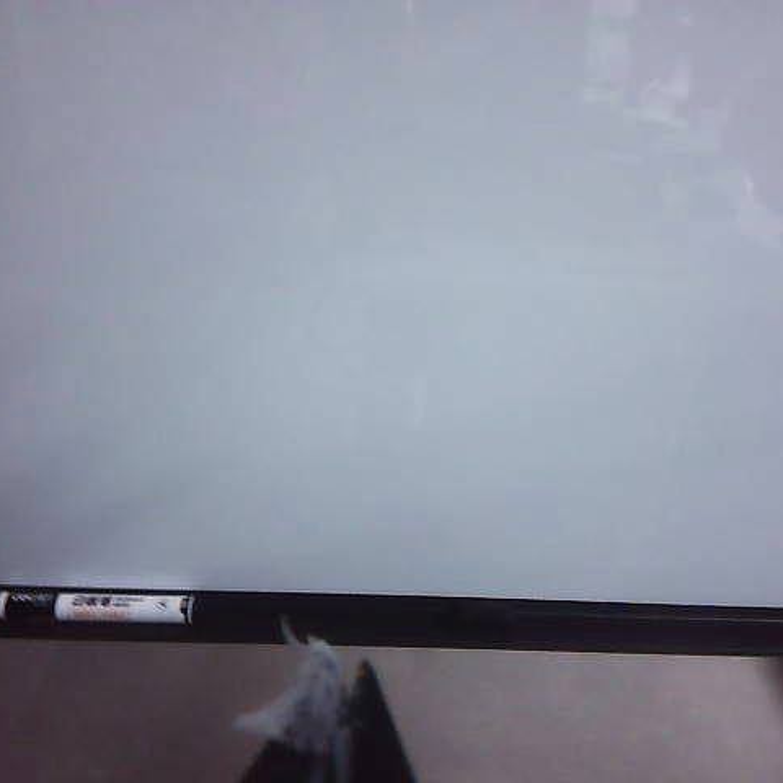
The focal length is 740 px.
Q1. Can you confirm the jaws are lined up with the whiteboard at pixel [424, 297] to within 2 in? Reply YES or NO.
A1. NO

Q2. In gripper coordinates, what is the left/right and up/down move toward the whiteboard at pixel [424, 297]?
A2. 0.5 in to the right / 2.4 in down

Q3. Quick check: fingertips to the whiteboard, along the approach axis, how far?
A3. around 11.5 in

